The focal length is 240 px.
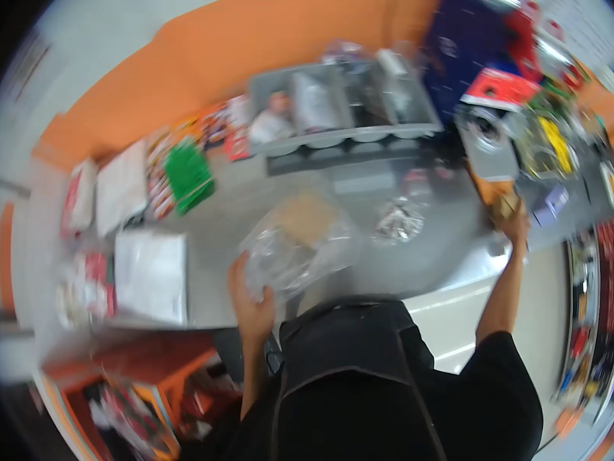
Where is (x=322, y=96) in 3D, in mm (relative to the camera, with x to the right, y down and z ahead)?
(34, -360, 560)

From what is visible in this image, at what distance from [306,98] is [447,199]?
540mm

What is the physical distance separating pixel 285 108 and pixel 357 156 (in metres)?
0.252

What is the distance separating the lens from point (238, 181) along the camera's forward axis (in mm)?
1080

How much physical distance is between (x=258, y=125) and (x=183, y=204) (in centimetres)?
31.9

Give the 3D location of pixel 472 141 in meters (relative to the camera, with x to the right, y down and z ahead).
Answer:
(0.394, -0.219, 0.436)

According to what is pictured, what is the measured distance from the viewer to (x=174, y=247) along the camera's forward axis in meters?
0.573

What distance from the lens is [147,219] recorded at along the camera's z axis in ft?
2.093

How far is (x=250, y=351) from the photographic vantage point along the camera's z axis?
0.338m

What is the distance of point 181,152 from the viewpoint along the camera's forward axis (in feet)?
2.059

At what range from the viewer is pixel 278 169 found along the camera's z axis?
27.64 inches

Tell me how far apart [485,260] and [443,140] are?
38.2 centimetres

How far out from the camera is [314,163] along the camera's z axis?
0.680 m

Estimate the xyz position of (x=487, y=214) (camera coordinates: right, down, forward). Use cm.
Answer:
(52.6, -5.0, 54.1)

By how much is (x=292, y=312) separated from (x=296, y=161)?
482mm

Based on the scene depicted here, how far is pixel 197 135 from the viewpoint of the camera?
0.636 meters

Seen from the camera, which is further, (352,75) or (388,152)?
(388,152)

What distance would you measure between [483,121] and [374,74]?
34.4 centimetres

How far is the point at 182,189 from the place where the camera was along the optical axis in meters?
0.627

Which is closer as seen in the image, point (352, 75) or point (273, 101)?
point (352, 75)
